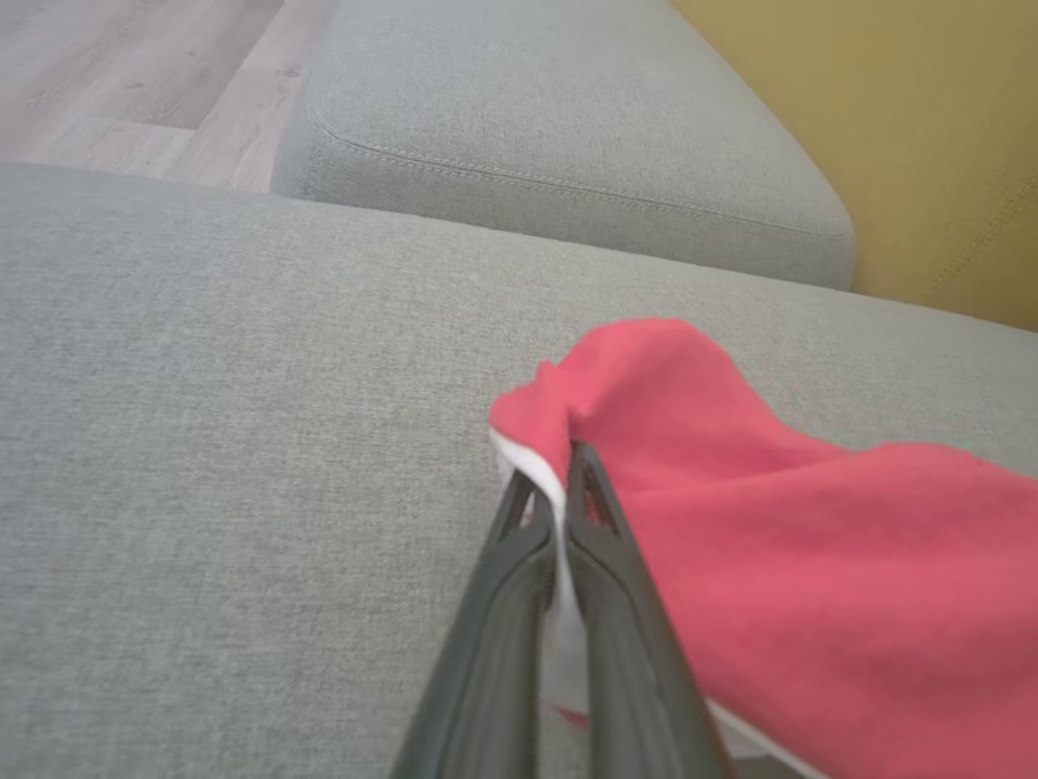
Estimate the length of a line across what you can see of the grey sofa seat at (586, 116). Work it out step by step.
Real span ≈ 51.1 cm
Opposite edges: (308, 69), (804, 153)
Span in the image = √((804 − 308)² + (153 − 69)²) = 503 px
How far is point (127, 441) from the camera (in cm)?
15.5
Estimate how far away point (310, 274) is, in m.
0.227
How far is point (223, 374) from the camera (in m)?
0.179
